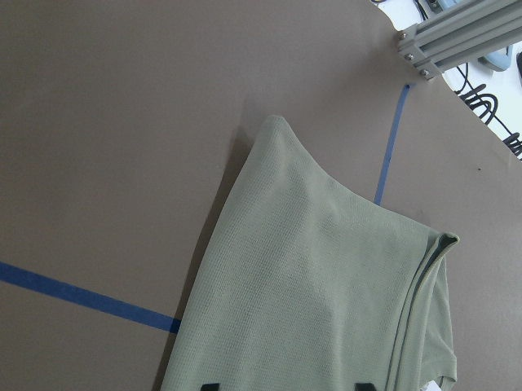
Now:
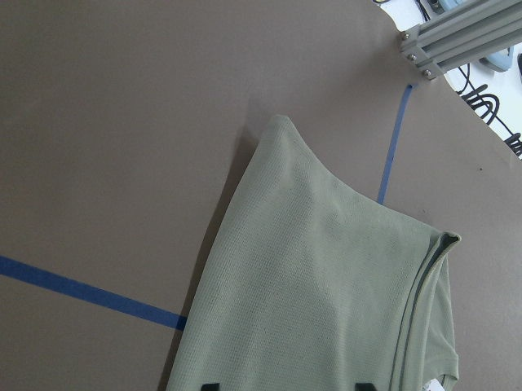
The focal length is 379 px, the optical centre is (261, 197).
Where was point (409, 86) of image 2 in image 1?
[407, 86]
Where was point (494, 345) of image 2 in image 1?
[493, 346]
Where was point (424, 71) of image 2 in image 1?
[422, 70]
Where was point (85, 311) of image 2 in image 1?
[77, 314]
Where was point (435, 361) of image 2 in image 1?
[433, 362]
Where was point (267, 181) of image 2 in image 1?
[263, 182]
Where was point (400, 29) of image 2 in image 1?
[397, 29]
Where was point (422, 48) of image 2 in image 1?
[420, 47]
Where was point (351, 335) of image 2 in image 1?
[347, 337]
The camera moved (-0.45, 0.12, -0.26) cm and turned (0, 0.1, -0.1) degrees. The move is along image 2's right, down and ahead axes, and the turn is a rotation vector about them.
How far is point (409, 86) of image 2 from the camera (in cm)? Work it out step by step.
Same point in image 1: (407, 86)
Lens distortion: small
Without the rotation = (407, 86) rotated by (0, -0.1, 0.1) degrees = (406, 86)
Shift in x = 406 - 409 = -3 px, too small to triangulate
Depth ~ 47.3 cm
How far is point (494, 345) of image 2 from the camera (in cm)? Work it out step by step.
Same point in image 1: (493, 346)
Lens distortion: small
Without the rotation = (493, 346) rotated by (0, -0.1, 0.1) degrees = (492, 346)
Shift in x = 492 - 494 = -2 px, too small to triangulate
Depth ~ 52.2 cm
